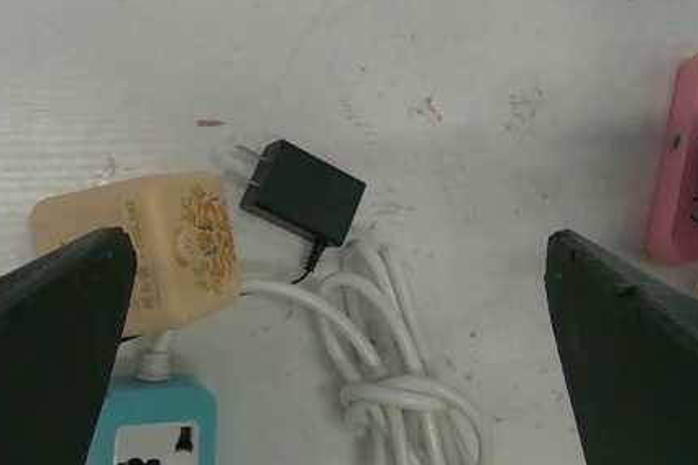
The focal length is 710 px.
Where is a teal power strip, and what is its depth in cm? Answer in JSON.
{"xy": [153, 464], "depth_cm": 28.7}
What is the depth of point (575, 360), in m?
0.127
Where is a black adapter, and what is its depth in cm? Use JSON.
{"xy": [299, 194], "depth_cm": 33.4}
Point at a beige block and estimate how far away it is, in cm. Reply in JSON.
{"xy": [153, 247], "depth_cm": 25.3}
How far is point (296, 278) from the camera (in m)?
0.355
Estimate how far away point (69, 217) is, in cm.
26.0
